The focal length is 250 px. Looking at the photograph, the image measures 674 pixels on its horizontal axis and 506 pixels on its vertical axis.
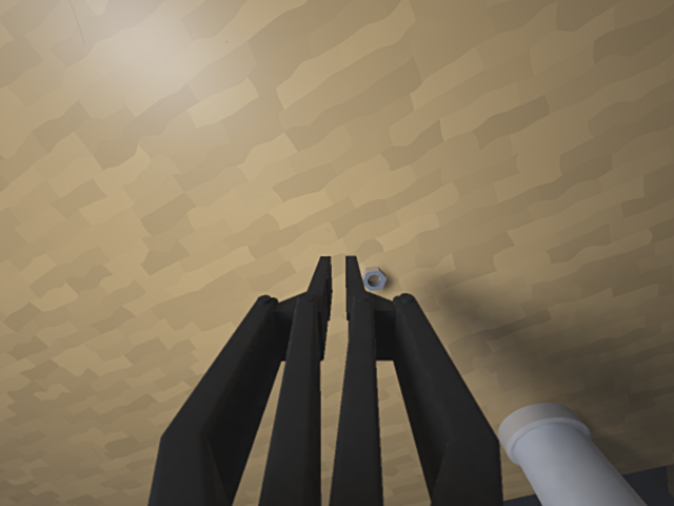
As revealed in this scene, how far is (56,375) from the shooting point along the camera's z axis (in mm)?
292

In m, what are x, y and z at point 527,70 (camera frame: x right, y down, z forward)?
(0.130, -0.125, 0.171)

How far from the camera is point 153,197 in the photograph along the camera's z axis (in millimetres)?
211

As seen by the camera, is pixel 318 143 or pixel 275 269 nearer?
pixel 318 143

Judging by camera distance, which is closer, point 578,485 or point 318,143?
point 318,143

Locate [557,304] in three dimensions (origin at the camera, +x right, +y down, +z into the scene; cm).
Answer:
(20.9, 4.8, 23.6)

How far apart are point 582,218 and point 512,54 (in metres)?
0.14

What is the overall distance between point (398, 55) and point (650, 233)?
25.3 centimetres

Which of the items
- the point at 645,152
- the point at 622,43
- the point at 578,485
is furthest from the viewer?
the point at 578,485

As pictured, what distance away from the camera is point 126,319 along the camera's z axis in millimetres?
259

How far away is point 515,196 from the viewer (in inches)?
7.93

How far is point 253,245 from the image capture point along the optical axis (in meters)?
0.22

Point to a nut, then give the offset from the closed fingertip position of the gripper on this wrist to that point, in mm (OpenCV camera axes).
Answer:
(374, 284), offset (33, 17, 94)

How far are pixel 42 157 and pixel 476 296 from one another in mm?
391

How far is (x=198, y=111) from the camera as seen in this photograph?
0.19 meters

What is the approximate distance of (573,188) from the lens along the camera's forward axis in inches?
7.78

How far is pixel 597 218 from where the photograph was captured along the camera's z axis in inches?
8.10

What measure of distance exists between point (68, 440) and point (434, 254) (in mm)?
525
